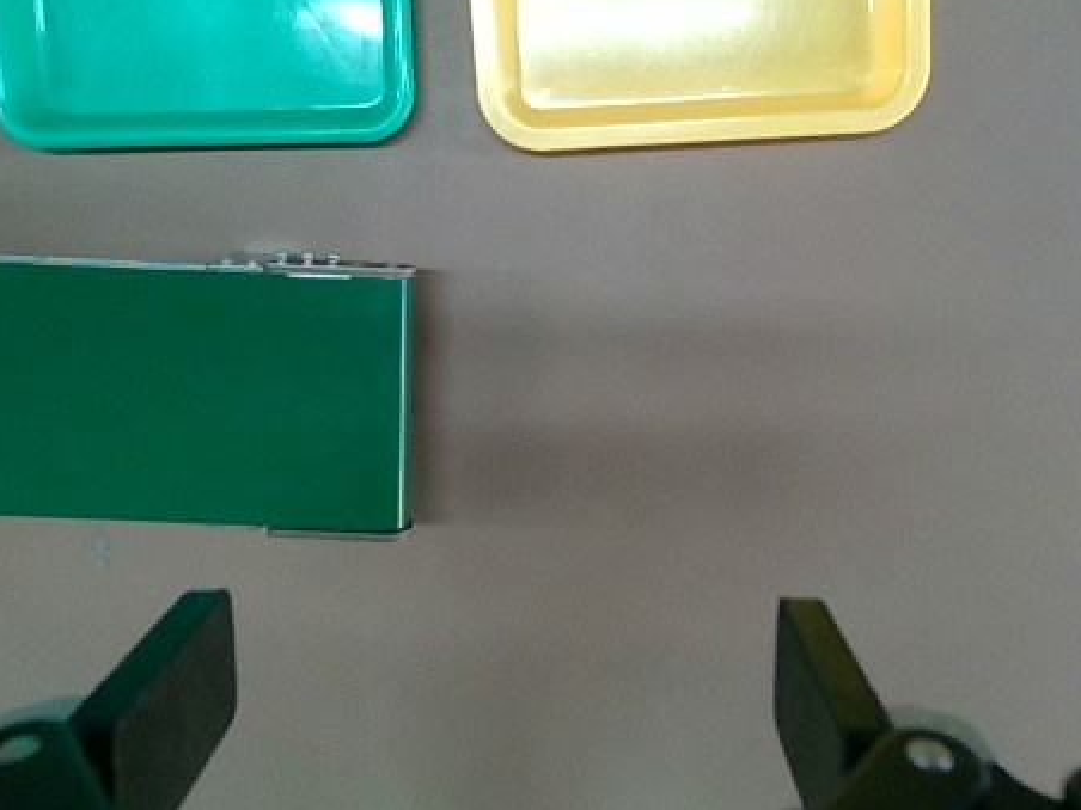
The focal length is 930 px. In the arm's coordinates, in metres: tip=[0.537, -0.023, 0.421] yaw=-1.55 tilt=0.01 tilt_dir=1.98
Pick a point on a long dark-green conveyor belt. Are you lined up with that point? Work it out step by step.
Long dark-green conveyor belt: pixel (92, 385)
Going straight down, the gripper lands at: (557, 298)
Offset right in the image ≈ -0.263 m
Offset up in the image ≈ -0.039 m
Image right, in the arm's axes = (cos(yaw), sin(yaw)) = (cos(-1.55), sin(-1.55)) = (0.021, -1.000)
Image up, in the arm's axes = (-sin(yaw), cos(yaw)) = (1.000, 0.021)
Move = offset right × image right + offset up × image up = -0.263 × (0.021, -1.000) + (-0.039) × (1.000, 0.021) = (-0.045, 0.262) m
Goal = tip + move = (0.537, -0.023) + (-0.045, 0.262) = (0.492, 0.239) m
Distance to move = √((-0.045)² + 0.262²) = 0.266 m
Lined up (within 0.02 m)? 0.266 ≥ 0.02, so no
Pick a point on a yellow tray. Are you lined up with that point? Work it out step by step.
Yellow tray: pixel (694, 103)
Going straight down, the gripper lands at: (557, 298)
Offset right in the image ≈ 0.085 m
Offset up in the image ≈ 0.120 m
Image right, in the arm's axes = (cos(yaw), sin(yaw)) = (cos(-1.55), sin(-1.55)) = (0.021, -1.000)
Image up, in the arm's axes = (-sin(yaw), cos(yaw)) = (1.000, 0.021)
Move = offset right × image right + offset up × image up = 0.085 × (0.021, -1.000) + 0.120 × (1.000, 0.021) = (0.122, -0.082) m
Goal = tip + move = (0.537, -0.023) + (0.122, -0.082) = (0.659, -0.105) m
Distance to move = √(0.122² + (-0.082)²) = 0.147 m
Lined up (within 0.02 m)? 0.147 ≥ 0.02, so no
